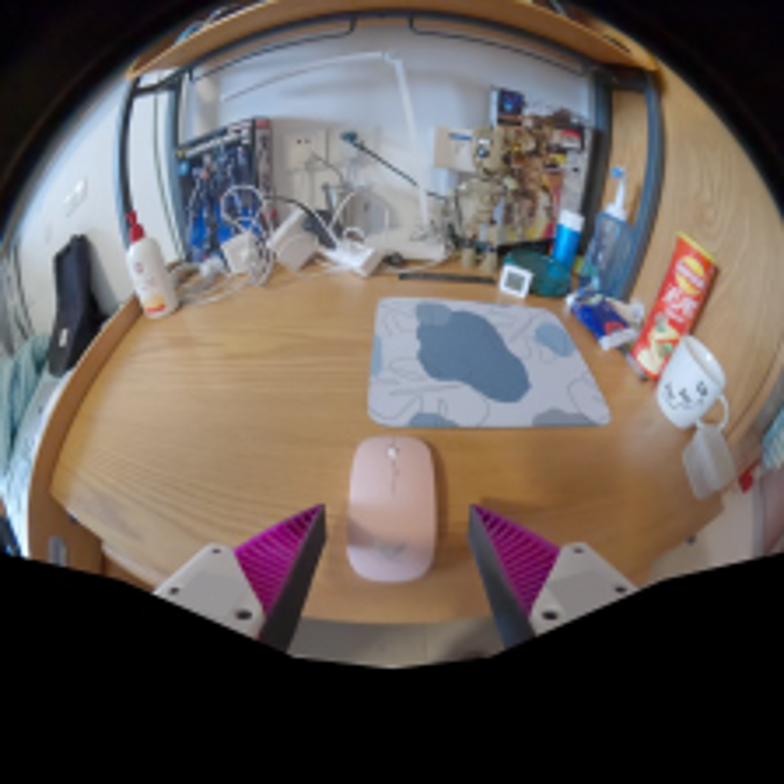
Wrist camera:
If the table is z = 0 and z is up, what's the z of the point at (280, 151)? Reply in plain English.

It's 8.6 inches up.

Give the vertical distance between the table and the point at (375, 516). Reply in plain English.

Its height is 0.9 inches.

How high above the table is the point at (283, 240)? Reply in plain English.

Its height is 2.5 inches.

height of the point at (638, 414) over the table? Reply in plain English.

It's 0.0 inches up.

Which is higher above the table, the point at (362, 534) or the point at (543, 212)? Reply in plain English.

The point at (543, 212) is higher.

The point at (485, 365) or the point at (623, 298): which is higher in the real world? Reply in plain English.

The point at (623, 298) is higher.

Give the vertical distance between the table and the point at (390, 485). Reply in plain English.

Its height is 0.9 inches.

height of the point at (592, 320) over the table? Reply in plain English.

It's 0.6 inches up.

